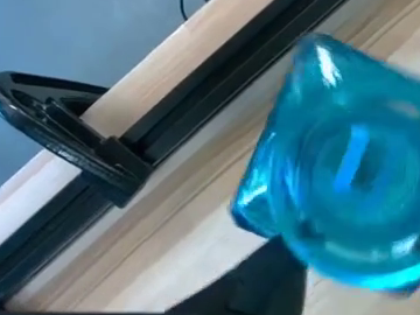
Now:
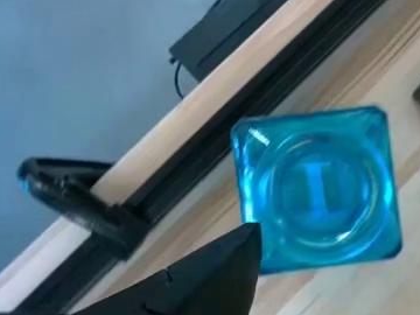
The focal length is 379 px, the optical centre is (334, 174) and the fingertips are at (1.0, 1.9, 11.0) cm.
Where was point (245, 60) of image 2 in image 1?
out of view
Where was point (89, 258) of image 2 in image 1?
[78, 200]
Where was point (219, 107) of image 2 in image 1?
[238, 28]
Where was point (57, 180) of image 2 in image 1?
[37, 103]
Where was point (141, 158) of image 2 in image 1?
[142, 84]
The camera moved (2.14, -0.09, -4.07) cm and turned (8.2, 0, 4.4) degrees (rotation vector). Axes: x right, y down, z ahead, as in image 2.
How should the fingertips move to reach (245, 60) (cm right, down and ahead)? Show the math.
In image 1: out of view, so can't triangulate
Depth by eye ~ 24.1 cm
Right of the camera = (x - centre x) * depth / focal length = (245 - 334) * 24.1 / 379 = -5.7 cm
Down from the camera = (y - centre y) * depth / focal length = (60 - 174) * 24.1 / 379 = -7.2 cm
From the fingertips = (right, down, depth) - fingertips = (-5.7, -7.2, 24.1) - (1.0, 1.9, 11.0) = (-6.7, -9.1, 13.1) cm
Would the fingertips close on that exact spot? no
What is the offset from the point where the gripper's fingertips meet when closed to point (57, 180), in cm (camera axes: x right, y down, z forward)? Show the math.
In image 1: (37, 103)
Lens distortion: small
With the camera's turn undone = (37, 103) rotated by (-8.2, 0, -4.4) degrees = (38, 181)
Disparity in x = 38 - 57 = -19 px
Pixels from centre = 38 - 334 = -296 px
Depth = (focal length * move right - pixels from centre * move ahead) / disparity = (379 * 2.14 - (-296) * (-4.07)) / (-19) = (811.06 - 1204.72) / (-19) = -393.66 / (-19) = 20.7 cm
Right of the camera ~ -15.3 cm
Down from the camera ~ 0.3 cm
From the fingertips = (right, down, depth) - fingertips = (-15.3, 0.3, 20.7) - (1.0, 1.9, 11.0) = (-16.3, -1.6, 9.7) cm
Would the fingertips close on that exact spot? no
